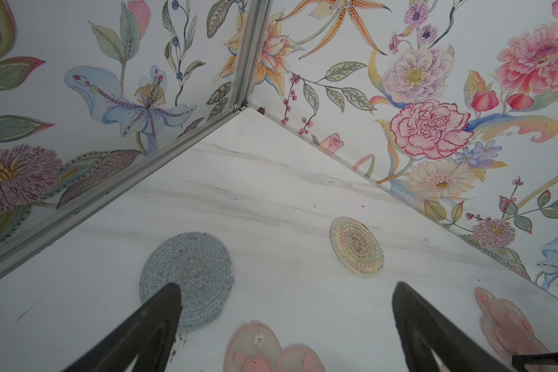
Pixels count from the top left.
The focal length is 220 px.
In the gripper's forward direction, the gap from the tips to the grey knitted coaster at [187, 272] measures 13.1 cm.
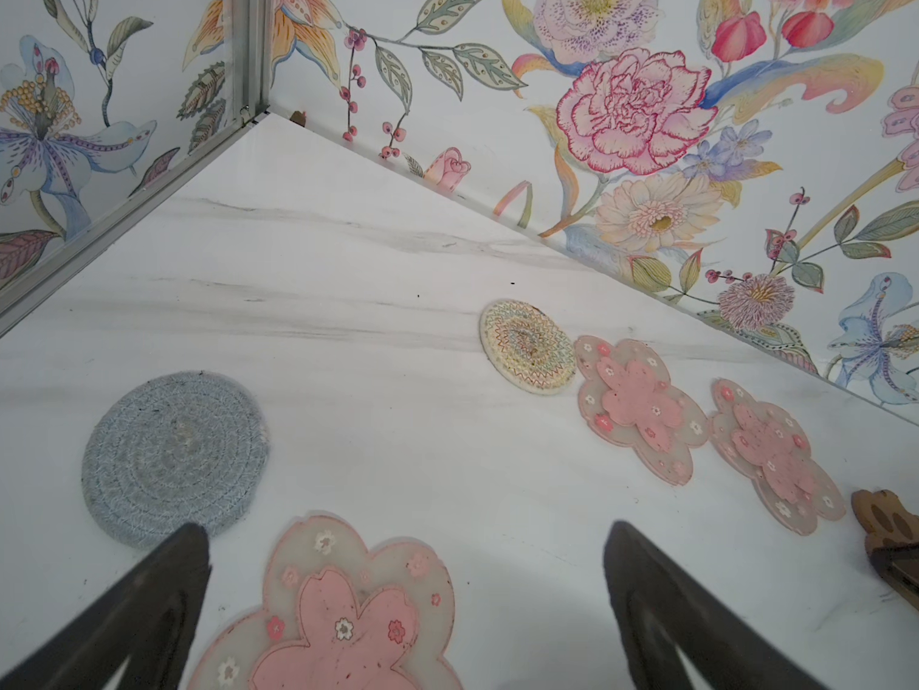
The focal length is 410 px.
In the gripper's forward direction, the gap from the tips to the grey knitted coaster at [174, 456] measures 13.9 cm.
